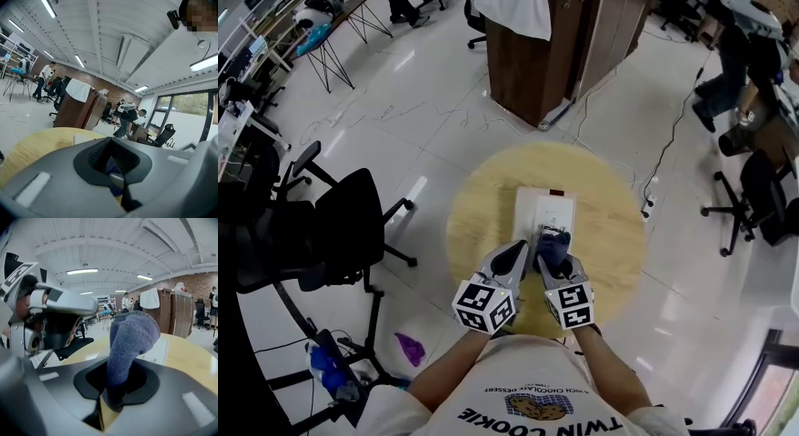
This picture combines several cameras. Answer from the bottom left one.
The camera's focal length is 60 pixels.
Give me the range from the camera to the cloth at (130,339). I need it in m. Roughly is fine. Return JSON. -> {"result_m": 0.06}
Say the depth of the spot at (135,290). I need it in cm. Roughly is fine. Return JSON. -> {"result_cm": 500}
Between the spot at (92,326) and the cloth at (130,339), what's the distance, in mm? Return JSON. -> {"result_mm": 3823}
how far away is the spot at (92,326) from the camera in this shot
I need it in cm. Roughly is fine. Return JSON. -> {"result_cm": 375}
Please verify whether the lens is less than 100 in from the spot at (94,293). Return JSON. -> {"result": false}
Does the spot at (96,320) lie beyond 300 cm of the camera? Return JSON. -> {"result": true}
